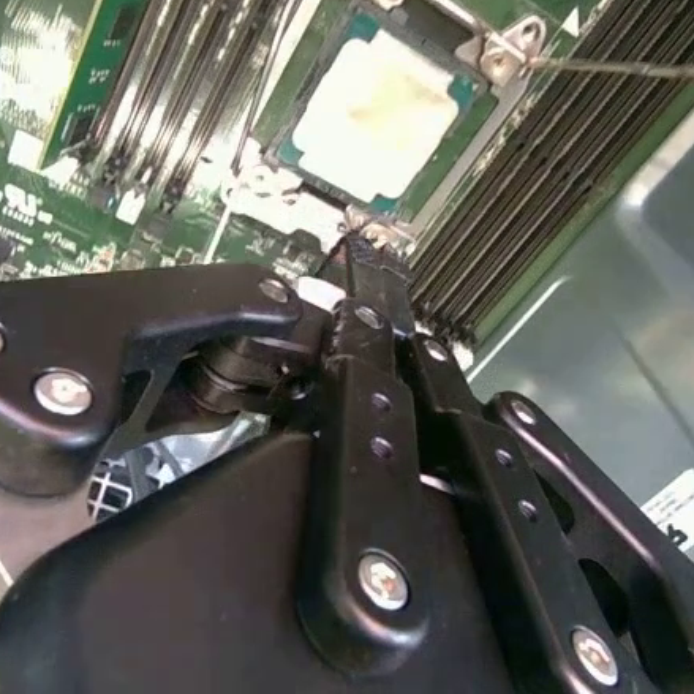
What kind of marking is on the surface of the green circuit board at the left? Small white printed symbols and lettering.
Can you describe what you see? My black gripper is reaching into an open computer, with its tips next to a processor on a green circuit board flanked by rows of long, dark memory slots.
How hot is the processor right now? I can't tell the processor's temperature from a photo.
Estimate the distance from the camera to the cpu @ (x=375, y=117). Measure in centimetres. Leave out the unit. 19.9
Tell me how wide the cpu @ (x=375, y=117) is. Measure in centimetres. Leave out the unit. 4.3
